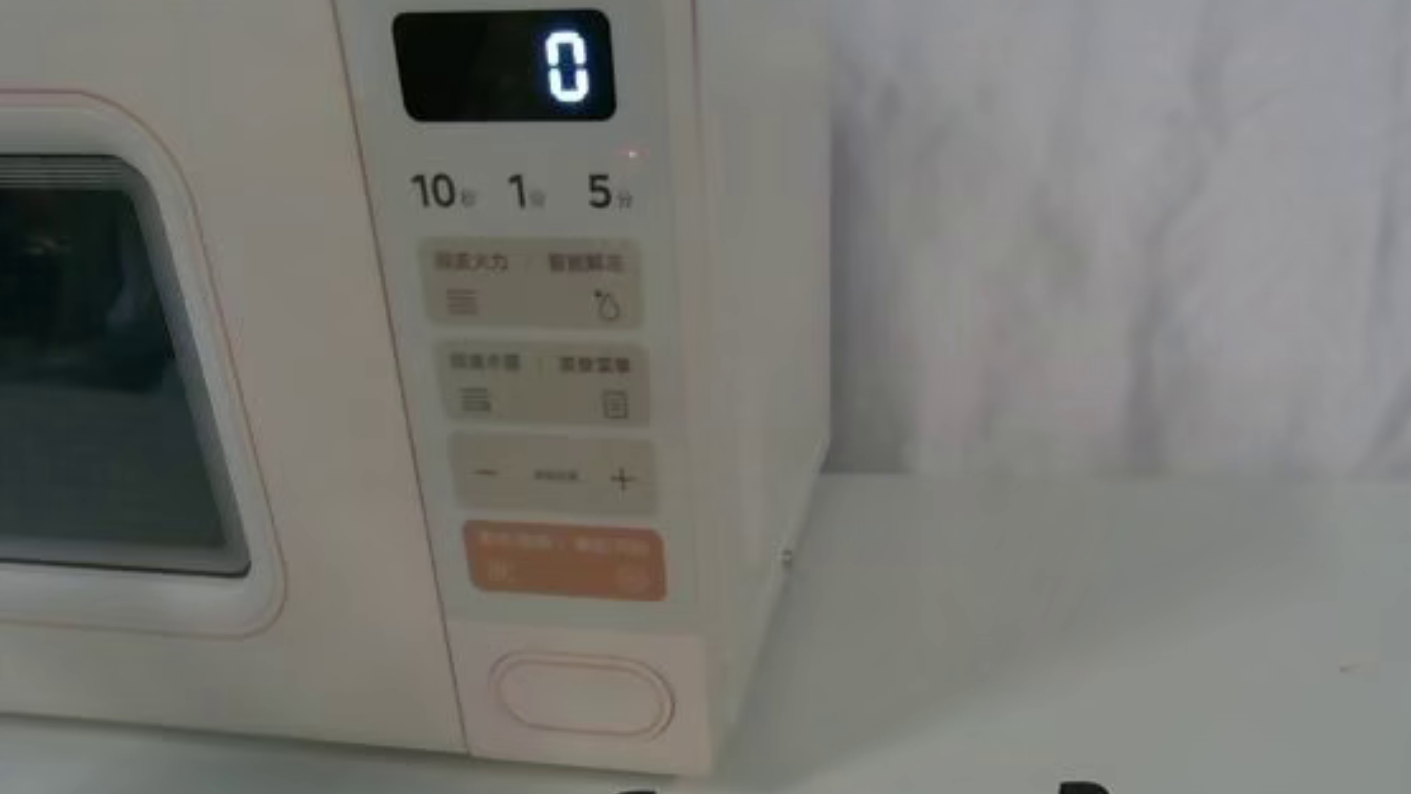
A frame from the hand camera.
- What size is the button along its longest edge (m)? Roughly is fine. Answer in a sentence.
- I'd put the button at 0.06 metres.
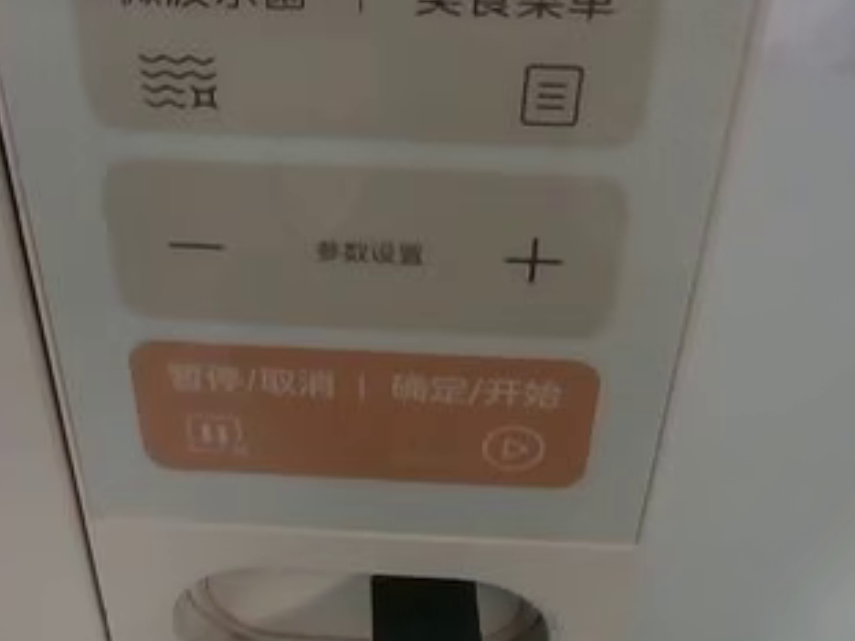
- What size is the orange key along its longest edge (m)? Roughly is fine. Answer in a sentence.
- I'd put the orange key at 0.06 metres.
